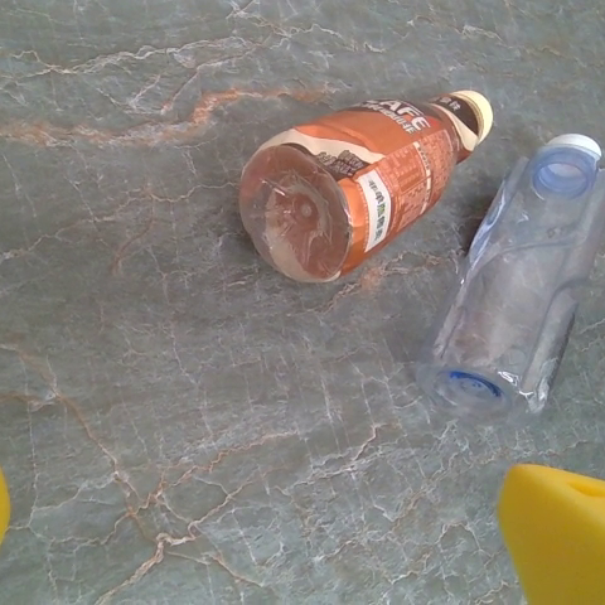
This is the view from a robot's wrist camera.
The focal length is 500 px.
The distance between the camera and the white cap seen at (x=581, y=141) comes out to 27.6 cm.
Relative to the camera, the bottle seen at (x=334, y=185) sits at a depth of 16.7 cm.
The width across the bottle seen at (x=334, y=185) works out to 5.2 cm.
Straight-line distance, the bottle seen at (x=334, y=185) to the white cap seen at (x=581, y=141): 20.0 cm.
